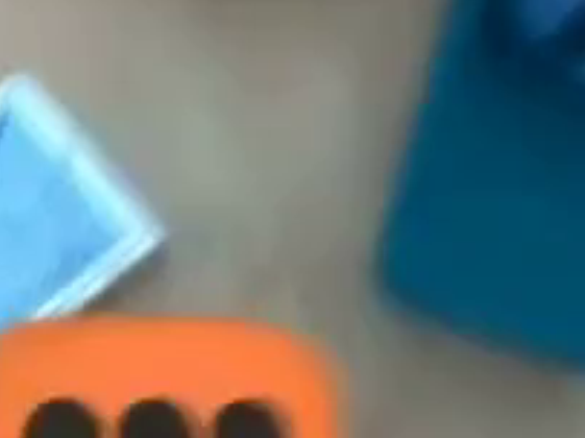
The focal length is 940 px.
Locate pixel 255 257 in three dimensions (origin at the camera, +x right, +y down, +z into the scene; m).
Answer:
(-0.012, 0.012, 0.282)

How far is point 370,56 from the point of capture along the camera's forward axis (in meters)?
0.30

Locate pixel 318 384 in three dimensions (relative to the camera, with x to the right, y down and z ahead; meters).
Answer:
(0.005, 0.036, 0.201)

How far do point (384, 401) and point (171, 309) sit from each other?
2.69 inches

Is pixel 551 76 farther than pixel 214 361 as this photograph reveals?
Yes

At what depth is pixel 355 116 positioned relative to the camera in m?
0.30

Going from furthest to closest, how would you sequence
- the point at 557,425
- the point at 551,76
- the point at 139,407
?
the point at 551,76, the point at 557,425, the point at 139,407

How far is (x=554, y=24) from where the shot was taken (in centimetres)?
28.1

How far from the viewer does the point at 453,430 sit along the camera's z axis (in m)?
0.28

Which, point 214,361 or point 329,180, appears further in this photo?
point 329,180

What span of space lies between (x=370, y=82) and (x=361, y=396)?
0.10m

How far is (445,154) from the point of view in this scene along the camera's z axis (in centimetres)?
29.7

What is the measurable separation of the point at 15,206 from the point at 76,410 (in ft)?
0.29

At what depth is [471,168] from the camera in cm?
29.7

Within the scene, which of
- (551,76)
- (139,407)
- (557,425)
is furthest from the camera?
(551,76)

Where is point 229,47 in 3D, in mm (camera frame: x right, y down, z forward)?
(-21, -54, 296)

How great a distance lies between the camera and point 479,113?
0.989 feet

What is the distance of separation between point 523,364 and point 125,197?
5.04 inches

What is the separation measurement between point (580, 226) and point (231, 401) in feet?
0.49

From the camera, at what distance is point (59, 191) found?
25.9 cm

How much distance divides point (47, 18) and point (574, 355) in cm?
19.0

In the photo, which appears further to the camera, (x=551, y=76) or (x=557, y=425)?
(x=551, y=76)

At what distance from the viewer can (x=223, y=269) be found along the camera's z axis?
27.9cm
